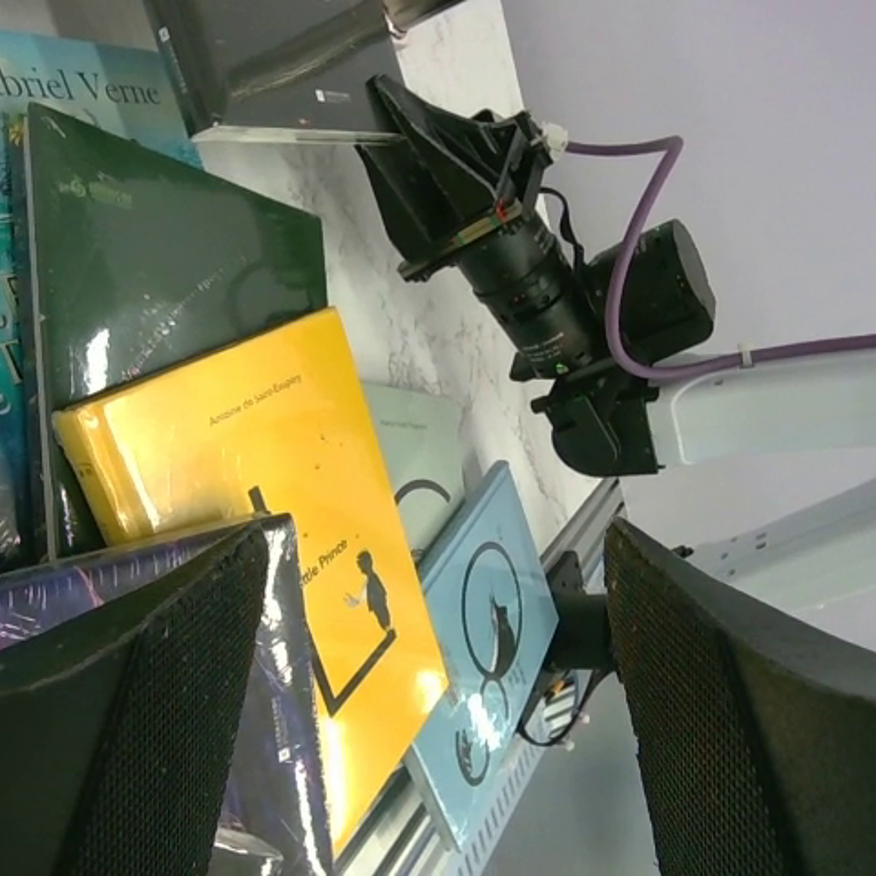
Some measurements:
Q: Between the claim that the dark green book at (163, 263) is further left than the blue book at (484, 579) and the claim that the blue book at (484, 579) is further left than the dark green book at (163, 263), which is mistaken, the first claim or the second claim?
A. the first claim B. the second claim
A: B.
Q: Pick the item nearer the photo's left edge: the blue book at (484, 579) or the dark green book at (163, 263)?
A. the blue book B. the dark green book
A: B.
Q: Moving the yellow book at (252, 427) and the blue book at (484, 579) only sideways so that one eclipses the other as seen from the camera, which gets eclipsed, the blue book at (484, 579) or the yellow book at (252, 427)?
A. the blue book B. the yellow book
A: A.
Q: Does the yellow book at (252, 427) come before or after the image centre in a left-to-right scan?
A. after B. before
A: B.
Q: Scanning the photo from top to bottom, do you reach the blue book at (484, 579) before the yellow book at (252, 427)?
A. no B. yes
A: A.
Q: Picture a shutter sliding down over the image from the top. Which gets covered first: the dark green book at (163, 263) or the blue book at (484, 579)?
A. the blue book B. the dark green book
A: B.
